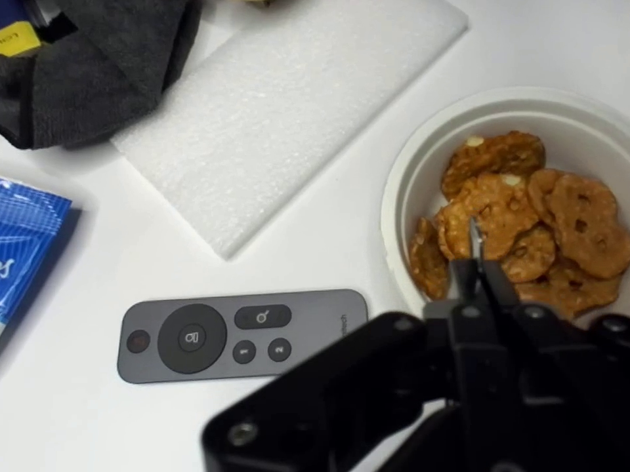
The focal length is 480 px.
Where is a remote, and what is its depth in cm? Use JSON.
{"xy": [244, 335], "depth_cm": 27.5}
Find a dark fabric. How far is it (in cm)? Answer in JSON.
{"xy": [106, 86], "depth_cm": 29.5}
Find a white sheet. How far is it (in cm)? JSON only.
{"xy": [289, 118], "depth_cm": 31.5}
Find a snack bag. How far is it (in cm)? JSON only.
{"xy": [6, 250], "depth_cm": 27.1}
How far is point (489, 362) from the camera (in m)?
0.099
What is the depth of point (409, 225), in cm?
25.5
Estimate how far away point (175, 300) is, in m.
0.282
